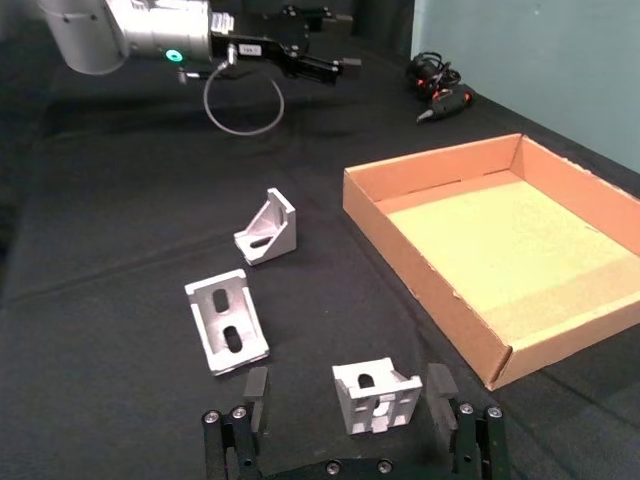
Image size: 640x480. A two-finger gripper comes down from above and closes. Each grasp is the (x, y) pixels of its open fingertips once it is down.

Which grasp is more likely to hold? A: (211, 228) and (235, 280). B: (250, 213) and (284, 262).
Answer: B

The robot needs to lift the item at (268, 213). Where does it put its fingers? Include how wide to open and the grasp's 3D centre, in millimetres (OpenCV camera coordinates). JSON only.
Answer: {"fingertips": [[251, 212], [283, 262]], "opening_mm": 67, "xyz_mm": [-42, -4, 310]}

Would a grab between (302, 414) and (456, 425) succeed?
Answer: Yes

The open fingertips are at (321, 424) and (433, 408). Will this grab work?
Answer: Yes

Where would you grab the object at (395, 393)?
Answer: [[300, 422], [455, 411]]

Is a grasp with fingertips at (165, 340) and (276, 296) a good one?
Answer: Yes

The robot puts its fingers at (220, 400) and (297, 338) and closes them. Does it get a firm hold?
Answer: No

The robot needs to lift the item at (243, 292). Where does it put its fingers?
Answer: [[182, 343], [271, 311]]

